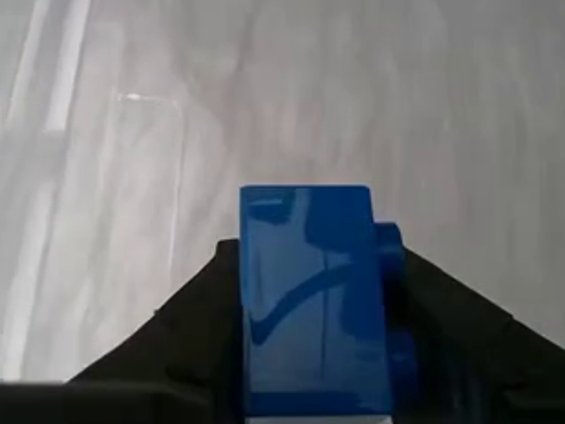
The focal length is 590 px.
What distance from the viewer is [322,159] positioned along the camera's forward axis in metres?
0.19

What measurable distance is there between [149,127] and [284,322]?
120mm

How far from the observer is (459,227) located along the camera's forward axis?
18.7 cm

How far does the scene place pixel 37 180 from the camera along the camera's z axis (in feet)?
0.57

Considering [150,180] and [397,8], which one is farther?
[397,8]

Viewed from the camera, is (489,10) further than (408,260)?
Yes

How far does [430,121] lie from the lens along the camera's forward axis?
0.659 feet

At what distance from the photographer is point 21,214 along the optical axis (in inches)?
6.68

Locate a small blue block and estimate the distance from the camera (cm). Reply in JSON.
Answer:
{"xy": [315, 302], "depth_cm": 8.4}

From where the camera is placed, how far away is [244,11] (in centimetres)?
20.9

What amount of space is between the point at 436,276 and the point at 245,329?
1.19 inches

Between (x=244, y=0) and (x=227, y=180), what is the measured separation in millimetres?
73

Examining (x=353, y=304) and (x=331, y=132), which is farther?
(x=331, y=132)

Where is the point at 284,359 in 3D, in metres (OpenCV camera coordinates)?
(0.000, 0.019, 0.081)

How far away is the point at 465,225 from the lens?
18.8cm

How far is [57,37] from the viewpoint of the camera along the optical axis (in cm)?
19.5

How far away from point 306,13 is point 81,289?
0.12 m

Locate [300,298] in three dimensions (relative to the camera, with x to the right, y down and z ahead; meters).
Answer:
(0.002, 0.012, 0.084)
